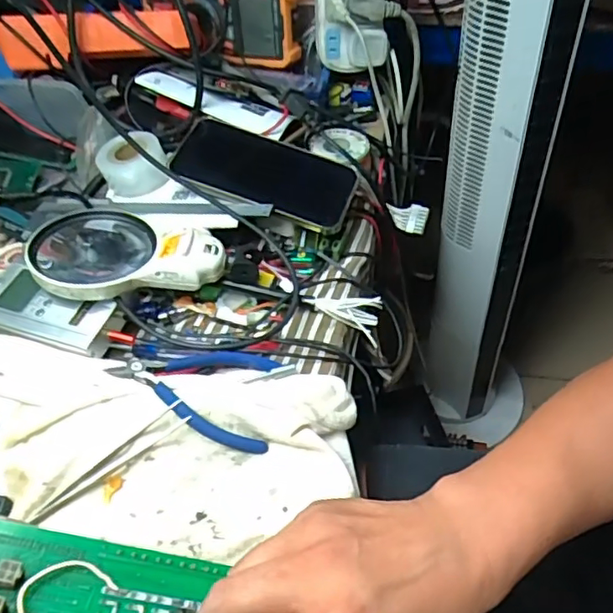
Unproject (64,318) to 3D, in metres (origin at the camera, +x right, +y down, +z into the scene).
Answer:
(-0.178, 0.009, 0.457)

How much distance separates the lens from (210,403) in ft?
1.312

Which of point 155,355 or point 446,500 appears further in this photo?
point 155,355

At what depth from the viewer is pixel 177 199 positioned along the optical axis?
1.768ft

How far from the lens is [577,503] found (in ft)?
0.959

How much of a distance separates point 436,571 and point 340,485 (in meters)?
0.134

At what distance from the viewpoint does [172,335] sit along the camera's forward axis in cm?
46.3

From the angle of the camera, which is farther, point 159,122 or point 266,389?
point 159,122

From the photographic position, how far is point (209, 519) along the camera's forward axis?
1.201ft

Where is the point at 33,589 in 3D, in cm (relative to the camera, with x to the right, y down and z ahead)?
(-13.3, 14.0, 30.1)

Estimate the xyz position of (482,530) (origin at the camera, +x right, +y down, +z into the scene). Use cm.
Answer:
(8.7, 11.0, 27.4)

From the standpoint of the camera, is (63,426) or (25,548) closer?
(25,548)

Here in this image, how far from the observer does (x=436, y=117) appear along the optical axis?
0.959 meters

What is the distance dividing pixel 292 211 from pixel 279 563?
31.6cm

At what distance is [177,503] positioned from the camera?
14.80 inches

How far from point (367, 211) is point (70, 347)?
0.297m

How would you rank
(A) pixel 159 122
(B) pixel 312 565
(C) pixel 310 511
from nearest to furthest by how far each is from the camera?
(B) pixel 312 565, (C) pixel 310 511, (A) pixel 159 122

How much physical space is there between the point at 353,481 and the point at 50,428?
0.660 feet

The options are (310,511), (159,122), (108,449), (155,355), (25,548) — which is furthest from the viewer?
(159,122)

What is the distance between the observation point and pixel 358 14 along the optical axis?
59.0 centimetres

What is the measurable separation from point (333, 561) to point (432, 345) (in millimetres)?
873

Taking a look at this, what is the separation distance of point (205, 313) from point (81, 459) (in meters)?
0.152

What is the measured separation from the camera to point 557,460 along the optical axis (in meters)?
0.299
